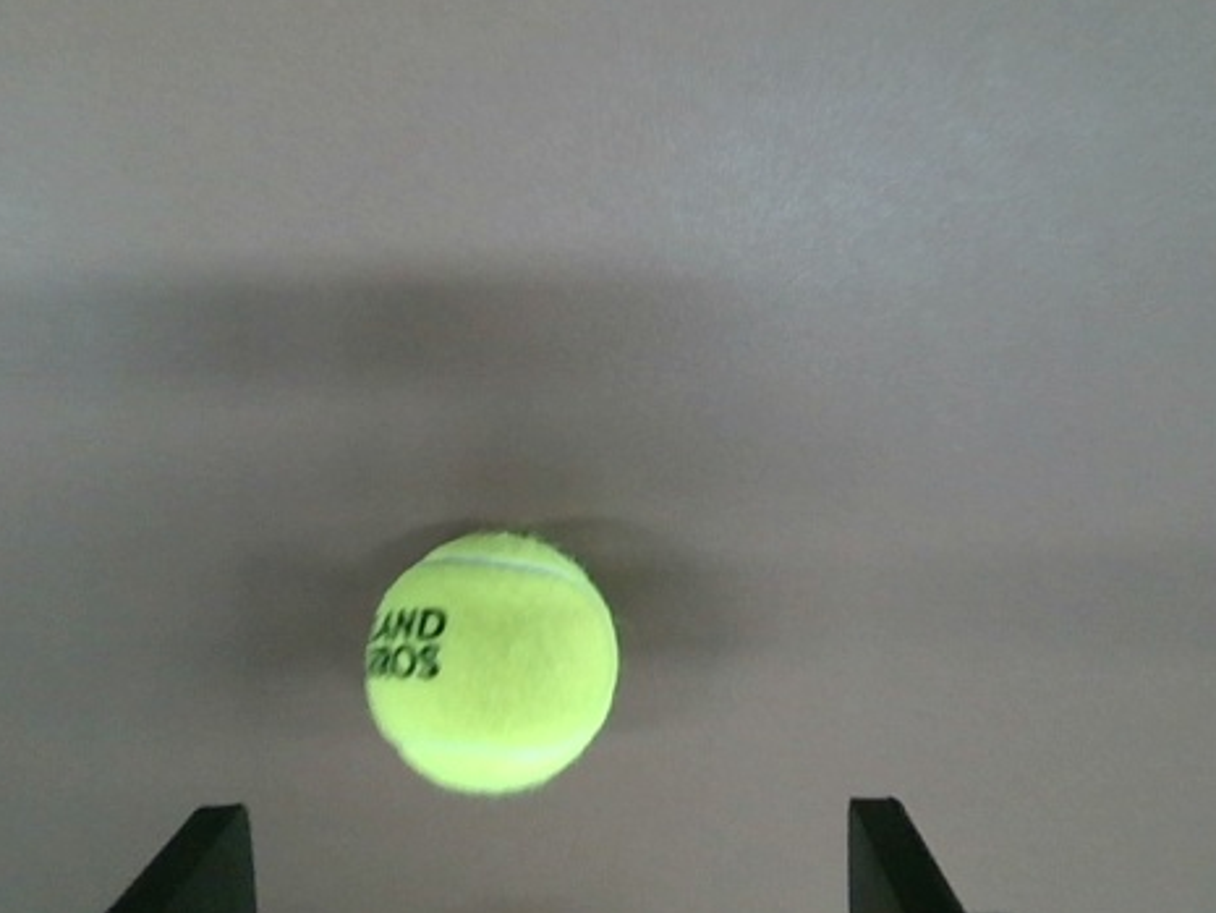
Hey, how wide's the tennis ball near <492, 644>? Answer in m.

About 0.064 meters across.

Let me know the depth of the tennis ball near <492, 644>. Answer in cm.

I'd say 25.2 centimeters.

